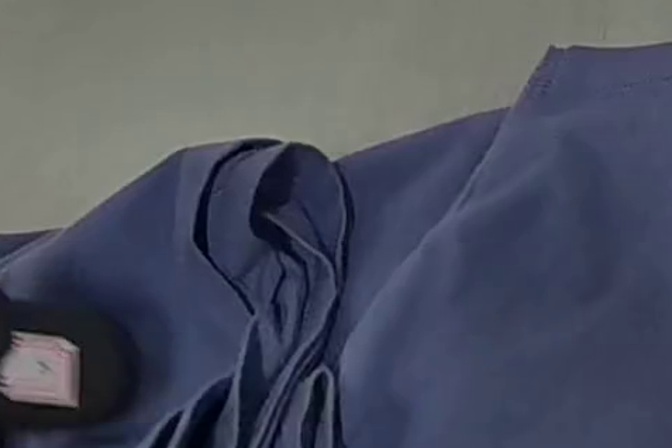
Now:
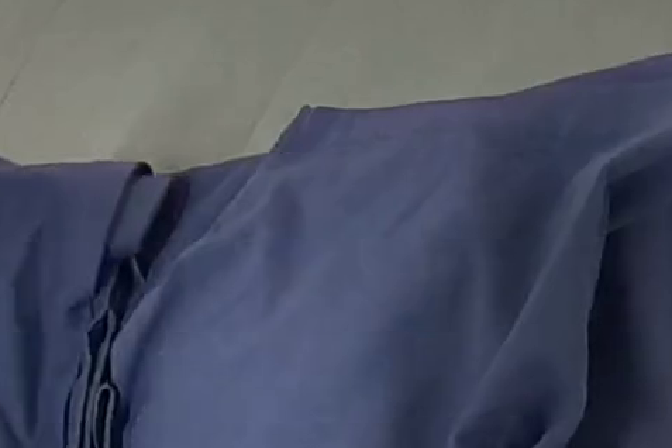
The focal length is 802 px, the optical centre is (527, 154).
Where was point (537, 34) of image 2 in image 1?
[332, 98]
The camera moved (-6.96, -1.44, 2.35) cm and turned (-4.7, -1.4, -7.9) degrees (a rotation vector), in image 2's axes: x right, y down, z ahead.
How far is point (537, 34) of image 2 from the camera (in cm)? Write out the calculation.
In image 1: (332, 98)
Lens distortion: small
Corrected for the turn = (332, 98) rotated by (4.7, 1.4, 7.9) degrees = (365, 7)
Disparity in x = 365 - 537 = -172 px
Pixels from centre = 365 - 527 = -162 px
Depth = (focal length · move right - pixels from centre · move ahead) / disparity = (802 · (-6.96) - (-162) · 2.35) / (-172) = (-5581.92 - (-380.7)) / (-172) = -5201.22 / (-172) = 30.2 cm
